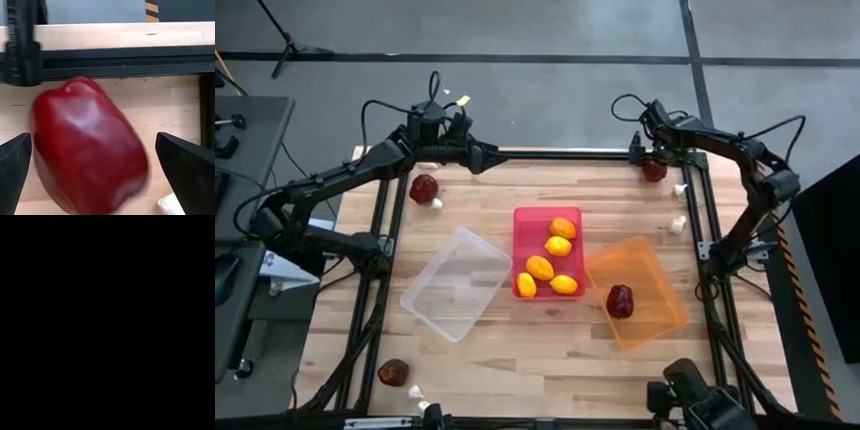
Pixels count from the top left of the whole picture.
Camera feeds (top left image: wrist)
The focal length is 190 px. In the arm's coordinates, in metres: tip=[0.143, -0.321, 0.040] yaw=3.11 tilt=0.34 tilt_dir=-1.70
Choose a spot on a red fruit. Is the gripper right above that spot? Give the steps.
Red fruit: pixel (88, 151)
Where the gripper would land: (98, 141)
Error right in the image ≈ -0.007 m
Error up in the image ≈ -0.003 m
Image right, in the arm's axes = (cos(yaw), sin(yaw)) = (cos(3.11), sin(3.11)) = (-1.000, 0.032)
Image up, in the arm's axes = (-sin(yaw), cos(yaw)) = (-0.032, -1.000)
Move = error right × image right + error up × image up = -0.007 × (-1.000, 0.032) + (-0.003) × (-0.032, -1.000) = (0.007, 0.003) m
New position = tip + move = (0.143, -0.321) + (0.007, 0.003) = (0.150, -0.318) m
Length of the move = √(0.007² + 0.003²) = 0.008 m
Lined up (within 0.02 m)? 0.008 < 0.02, so yes
